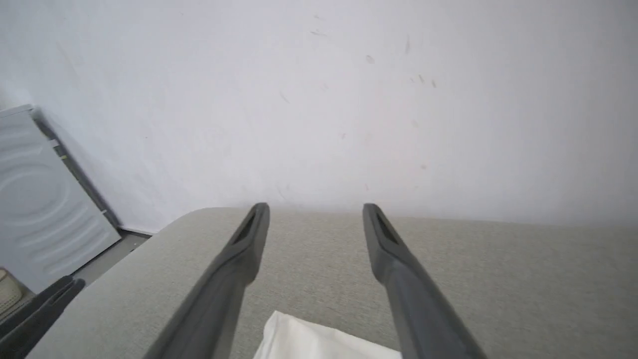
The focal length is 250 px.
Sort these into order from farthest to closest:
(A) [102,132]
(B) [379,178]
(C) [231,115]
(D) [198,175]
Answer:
(A) [102,132], (D) [198,175], (C) [231,115], (B) [379,178]

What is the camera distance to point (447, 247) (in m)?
0.336

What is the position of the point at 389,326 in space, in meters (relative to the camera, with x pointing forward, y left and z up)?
(0.253, -0.076, -0.155)

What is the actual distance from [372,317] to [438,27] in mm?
405

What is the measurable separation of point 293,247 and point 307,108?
11.44 inches

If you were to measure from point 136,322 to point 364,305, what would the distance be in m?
0.331

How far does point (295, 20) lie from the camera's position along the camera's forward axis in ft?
1.438

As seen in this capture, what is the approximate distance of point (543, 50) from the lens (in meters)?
0.316

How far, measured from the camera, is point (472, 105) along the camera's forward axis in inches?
15.31

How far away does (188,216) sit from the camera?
625 millimetres

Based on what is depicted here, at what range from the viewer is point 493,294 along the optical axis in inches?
10.17

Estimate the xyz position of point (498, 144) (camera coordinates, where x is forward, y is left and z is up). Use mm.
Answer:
(401, -304, 58)

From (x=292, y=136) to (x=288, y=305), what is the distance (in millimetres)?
383

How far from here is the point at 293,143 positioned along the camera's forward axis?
59.6 centimetres

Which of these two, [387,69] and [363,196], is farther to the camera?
[363,196]

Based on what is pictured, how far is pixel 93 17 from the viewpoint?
2.185 feet

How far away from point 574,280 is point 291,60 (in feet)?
1.741

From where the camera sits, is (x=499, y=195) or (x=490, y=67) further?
(x=499, y=195)

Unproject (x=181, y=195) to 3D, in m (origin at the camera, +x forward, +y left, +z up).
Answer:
(0.986, 0.544, -0.069)

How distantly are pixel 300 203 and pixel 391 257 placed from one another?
62.8 cm

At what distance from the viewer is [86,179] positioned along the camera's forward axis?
1379 millimetres

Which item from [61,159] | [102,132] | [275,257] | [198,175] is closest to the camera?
[275,257]
